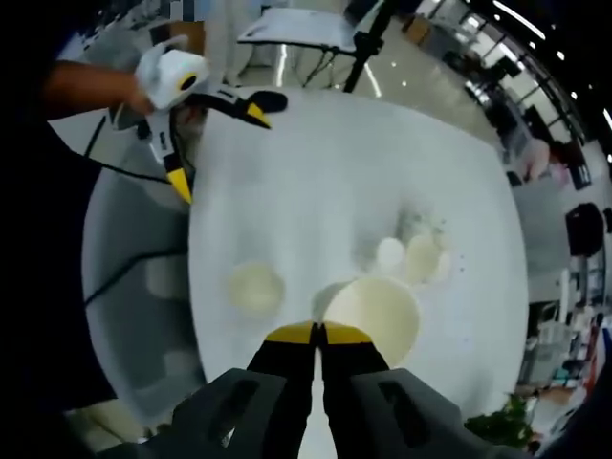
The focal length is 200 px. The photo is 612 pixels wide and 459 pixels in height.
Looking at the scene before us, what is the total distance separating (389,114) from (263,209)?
446 millimetres

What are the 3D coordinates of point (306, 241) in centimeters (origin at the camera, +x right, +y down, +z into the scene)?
(-1.6, 1.5, 34.5)

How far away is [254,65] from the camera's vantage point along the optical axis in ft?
4.409

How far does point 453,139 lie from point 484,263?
1.428 feet

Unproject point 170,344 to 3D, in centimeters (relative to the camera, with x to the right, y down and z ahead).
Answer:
(-25.2, 19.5, 24.3)

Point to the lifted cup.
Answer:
(378,319)

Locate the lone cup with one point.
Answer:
[255,288]

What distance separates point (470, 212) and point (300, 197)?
1.630 feet

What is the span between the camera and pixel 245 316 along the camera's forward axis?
294mm

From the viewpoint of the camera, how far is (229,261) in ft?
1.013

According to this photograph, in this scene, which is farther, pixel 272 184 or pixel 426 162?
pixel 426 162

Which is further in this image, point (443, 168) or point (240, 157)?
point (443, 168)

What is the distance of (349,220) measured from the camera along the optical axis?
0.372 metres

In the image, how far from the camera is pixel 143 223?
0.763 ft

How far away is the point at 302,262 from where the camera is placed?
335 millimetres

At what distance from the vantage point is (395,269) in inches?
11.24

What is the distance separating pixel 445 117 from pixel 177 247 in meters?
3.148

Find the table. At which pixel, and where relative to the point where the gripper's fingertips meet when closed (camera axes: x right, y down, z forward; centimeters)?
(316,172), offset (-1.1, -17.1, 25.3)

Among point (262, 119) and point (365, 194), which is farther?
point (365, 194)

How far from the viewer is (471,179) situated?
513mm
